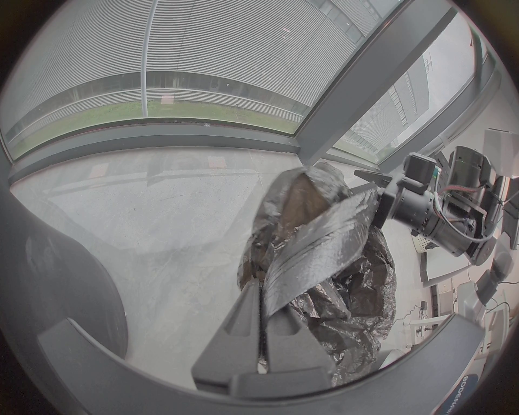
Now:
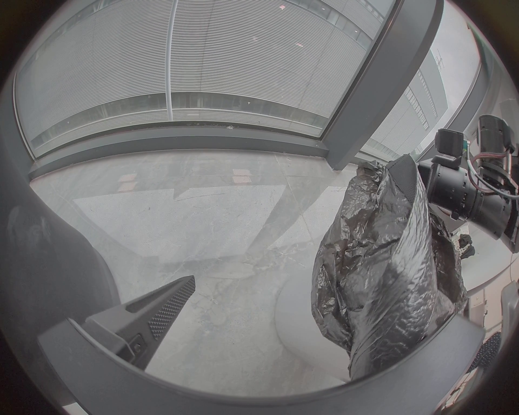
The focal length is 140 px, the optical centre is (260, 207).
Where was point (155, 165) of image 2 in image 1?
[135, 164]
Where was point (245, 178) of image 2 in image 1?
[221, 176]
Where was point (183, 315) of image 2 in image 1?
[175, 300]
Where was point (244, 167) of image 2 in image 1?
[220, 165]
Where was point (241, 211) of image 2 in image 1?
[218, 207]
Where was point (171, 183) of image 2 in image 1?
[153, 183]
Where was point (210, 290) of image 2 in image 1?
[196, 277]
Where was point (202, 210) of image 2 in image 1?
[183, 209]
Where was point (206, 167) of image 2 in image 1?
[184, 166]
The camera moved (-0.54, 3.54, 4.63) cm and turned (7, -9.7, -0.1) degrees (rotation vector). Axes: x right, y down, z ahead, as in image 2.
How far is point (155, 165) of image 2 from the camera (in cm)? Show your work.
Match in image 1: (135, 164)
Lens distortion: too large to triangulate
Estimated depth ≈ 31.0 cm
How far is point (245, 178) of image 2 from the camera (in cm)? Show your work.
Match in image 1: (221, 176)
Lens distortion: small
Corrected for the turn = (221, 176) rotated by (-7, 9.7, 0.1) degrees = (246, 194)
Parallax in y = 194 − 178 = 16 px
Pixels from centre = 194 − 207 = -13 px
Depth = (focal length × move down − pixels from centre × move ahead) ÷ parallax = (140 × 3.54 − (-13) × 4.63) ÷ 16 = (495.6 − (-60.19)) ÷ 16 = 555.79 ÷ 16 = 34.7 cm
